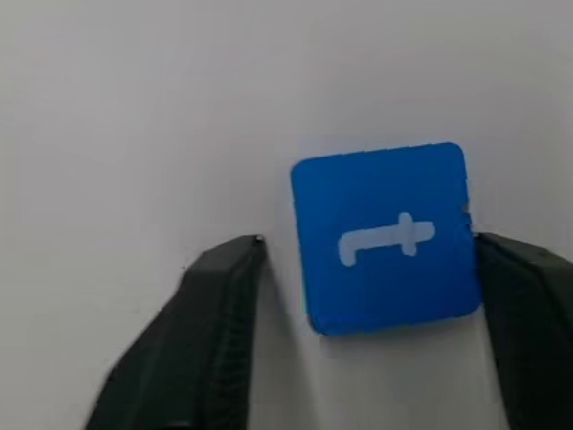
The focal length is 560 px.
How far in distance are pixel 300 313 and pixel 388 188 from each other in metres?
0.038

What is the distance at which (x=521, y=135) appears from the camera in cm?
12.6

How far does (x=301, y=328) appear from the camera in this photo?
120 millimetres

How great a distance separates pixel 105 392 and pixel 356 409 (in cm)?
6.7

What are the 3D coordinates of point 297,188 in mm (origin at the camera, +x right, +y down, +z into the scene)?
(2, -5, 96)

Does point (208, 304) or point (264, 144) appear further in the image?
point (264, 144)

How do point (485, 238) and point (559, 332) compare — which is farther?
point (485, 238)

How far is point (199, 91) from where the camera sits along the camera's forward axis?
0.400ft

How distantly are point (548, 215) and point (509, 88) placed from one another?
0.031 metres

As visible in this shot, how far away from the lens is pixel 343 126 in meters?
0.124

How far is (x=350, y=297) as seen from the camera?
0.095 meters

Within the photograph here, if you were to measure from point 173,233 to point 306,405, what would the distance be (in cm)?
4.7

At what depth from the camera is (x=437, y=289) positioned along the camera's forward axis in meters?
0.095

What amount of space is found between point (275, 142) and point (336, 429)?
6.4 cm

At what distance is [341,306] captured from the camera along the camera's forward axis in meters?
0.095

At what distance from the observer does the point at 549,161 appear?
0.415 feet

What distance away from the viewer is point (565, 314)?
0.223ft

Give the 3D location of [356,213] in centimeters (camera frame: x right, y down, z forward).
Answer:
(1.2, 0.0, 9.5)

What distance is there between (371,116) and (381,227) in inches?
1.49

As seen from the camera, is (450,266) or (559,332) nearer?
(559,332)

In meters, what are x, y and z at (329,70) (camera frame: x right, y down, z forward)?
(0.010, -0.033, 0.124)
